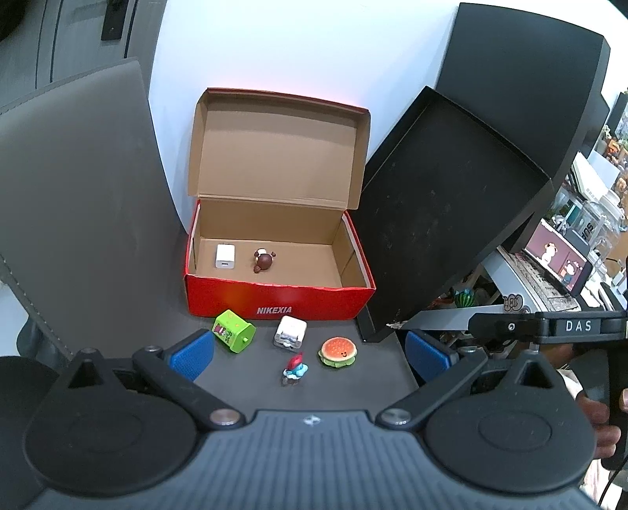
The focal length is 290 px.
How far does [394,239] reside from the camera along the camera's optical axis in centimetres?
57.3

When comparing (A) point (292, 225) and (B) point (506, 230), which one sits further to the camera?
(A) point (292, 225)

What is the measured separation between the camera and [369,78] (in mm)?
513

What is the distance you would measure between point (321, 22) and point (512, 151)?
0.41 meters

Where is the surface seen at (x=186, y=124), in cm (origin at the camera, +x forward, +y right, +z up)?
(52.8, -26.0, 28.7)

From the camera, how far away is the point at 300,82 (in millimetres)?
506

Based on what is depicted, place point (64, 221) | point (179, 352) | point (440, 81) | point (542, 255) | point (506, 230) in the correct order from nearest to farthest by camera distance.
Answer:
point (179, 352) < point (64, 221) < point (506, 230) < point (542, 255) < point (440, 81)

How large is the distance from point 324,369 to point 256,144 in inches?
17.18

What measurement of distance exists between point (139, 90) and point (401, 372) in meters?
0.66

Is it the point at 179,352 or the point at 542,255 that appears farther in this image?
the point at 542,255

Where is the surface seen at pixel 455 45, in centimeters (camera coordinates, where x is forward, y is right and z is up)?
(43.5, 30.5, 45.4)

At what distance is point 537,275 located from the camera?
1.291 feet

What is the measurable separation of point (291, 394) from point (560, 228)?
57.2 cm

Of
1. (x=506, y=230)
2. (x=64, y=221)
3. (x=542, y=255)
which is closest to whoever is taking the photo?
(x=64, y=221)

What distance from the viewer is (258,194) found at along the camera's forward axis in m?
0.57

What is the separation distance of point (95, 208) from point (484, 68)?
25.22 inches

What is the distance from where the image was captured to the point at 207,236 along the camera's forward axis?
2.025ft

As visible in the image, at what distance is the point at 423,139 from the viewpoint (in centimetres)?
54.7

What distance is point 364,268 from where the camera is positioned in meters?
0.53

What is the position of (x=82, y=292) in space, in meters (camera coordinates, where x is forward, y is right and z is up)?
(0.214, -0.215, -0.029)

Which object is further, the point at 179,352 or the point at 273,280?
the point at 273,280

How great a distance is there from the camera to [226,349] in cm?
45.4

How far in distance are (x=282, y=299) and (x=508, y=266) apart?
36.5 centimetres
